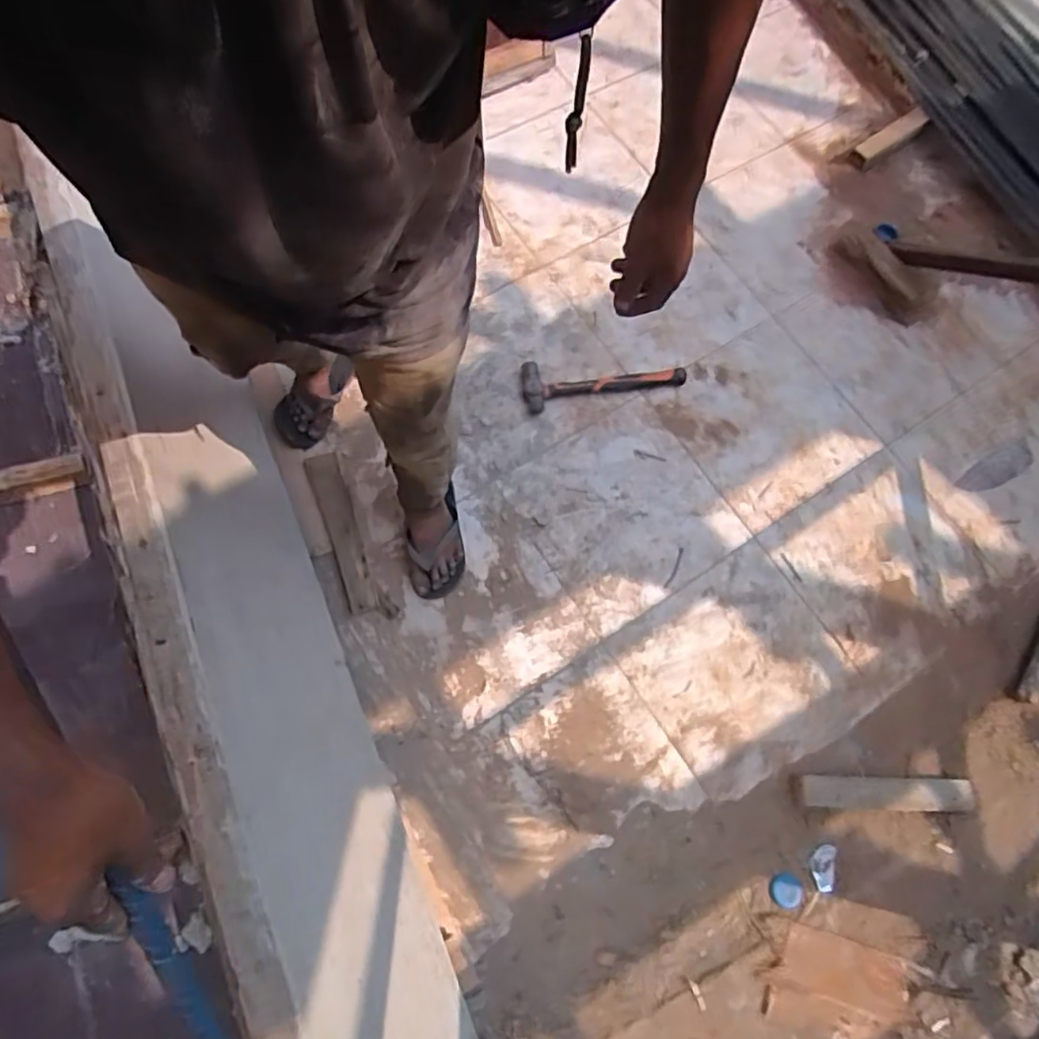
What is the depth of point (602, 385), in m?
1.371
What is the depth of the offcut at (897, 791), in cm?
116.8
